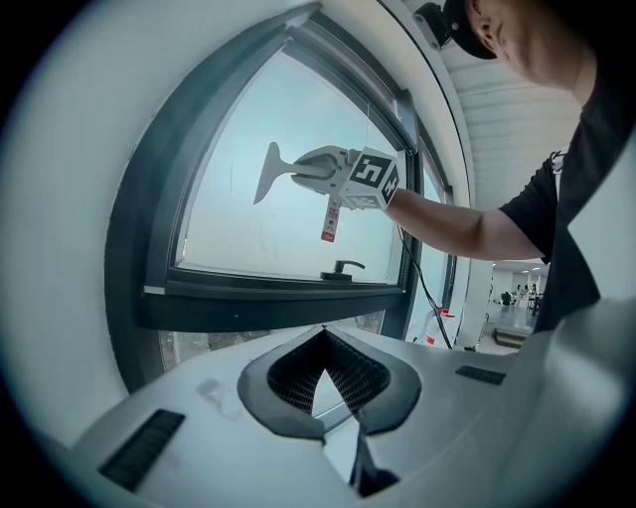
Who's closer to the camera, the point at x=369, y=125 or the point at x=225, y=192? point at x=225, y=192
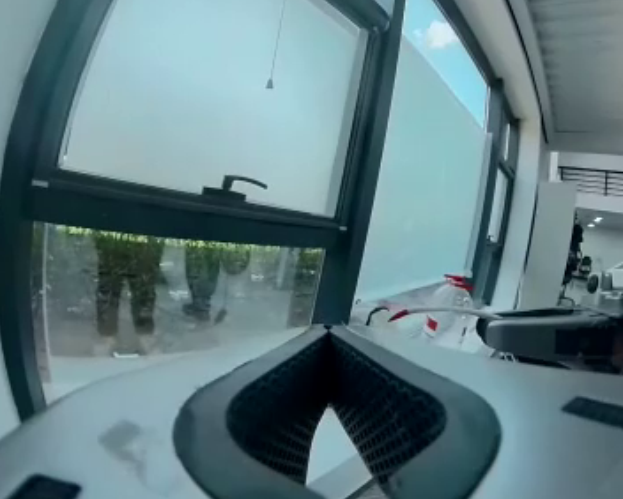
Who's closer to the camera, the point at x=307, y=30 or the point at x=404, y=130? point at x=307, y=30
